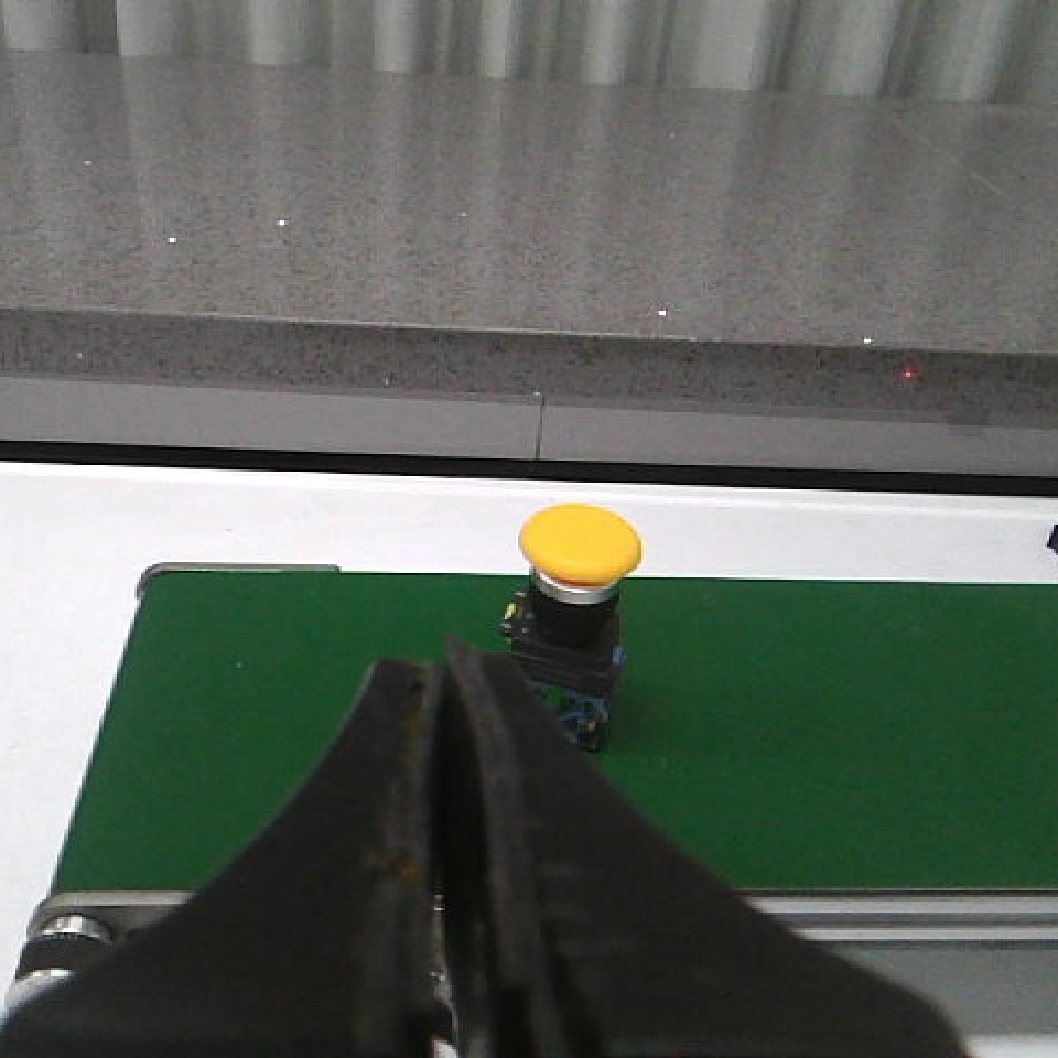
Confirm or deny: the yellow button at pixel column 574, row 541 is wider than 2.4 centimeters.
yes
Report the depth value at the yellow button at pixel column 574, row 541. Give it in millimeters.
328
